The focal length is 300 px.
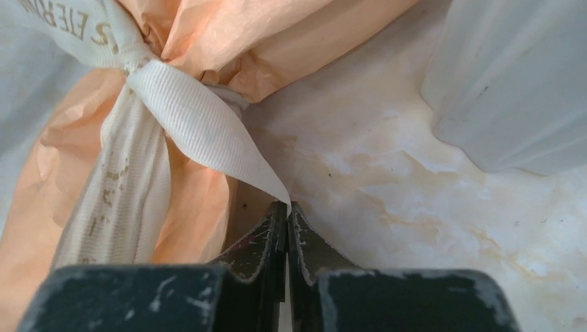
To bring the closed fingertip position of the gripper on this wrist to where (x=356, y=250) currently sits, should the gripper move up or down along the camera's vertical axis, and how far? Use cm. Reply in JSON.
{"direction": "down", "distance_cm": 1.9}

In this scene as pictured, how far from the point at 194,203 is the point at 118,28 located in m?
0.067

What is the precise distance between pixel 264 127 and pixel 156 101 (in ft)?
0.262

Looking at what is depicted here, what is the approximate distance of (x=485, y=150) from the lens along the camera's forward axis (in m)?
0.123

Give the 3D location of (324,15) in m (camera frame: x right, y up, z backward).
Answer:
(0.012, 0.059, -0.114)

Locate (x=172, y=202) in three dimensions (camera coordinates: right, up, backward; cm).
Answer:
(-4.3, -1.2, -10.7)

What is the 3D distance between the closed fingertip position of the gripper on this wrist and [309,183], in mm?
18

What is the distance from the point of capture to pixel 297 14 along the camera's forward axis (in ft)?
0.325

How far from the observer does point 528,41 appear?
2.67 inches

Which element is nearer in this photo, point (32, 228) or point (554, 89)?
point (554, 89)

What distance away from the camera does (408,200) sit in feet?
0.466

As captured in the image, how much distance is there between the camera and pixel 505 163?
12.4cm

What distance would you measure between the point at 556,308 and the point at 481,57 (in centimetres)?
11.0

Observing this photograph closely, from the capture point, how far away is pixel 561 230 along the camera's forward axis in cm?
12.6

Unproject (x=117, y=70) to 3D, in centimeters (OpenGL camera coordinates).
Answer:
(-6.4, 3.6, -10.8)

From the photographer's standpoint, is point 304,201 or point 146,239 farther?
point 304,201

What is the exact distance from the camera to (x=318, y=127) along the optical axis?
159 millimetres

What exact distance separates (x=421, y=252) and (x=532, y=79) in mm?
87

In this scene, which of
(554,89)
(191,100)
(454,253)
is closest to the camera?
(554,89)

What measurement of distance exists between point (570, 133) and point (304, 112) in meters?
0.109

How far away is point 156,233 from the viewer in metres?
0.098

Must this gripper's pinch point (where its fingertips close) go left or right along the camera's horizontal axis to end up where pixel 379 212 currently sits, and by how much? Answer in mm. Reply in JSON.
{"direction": "right", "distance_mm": 45}

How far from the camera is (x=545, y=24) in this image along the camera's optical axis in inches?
2.45

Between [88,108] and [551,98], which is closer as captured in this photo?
[551,98]

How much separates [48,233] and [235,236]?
0.256 ft

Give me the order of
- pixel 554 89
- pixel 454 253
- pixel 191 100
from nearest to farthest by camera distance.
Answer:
pixel 554 89, pixel 191 100, pixel 454 253

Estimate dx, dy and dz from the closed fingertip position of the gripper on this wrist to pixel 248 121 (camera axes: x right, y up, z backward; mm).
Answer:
(-22, 47, -20)
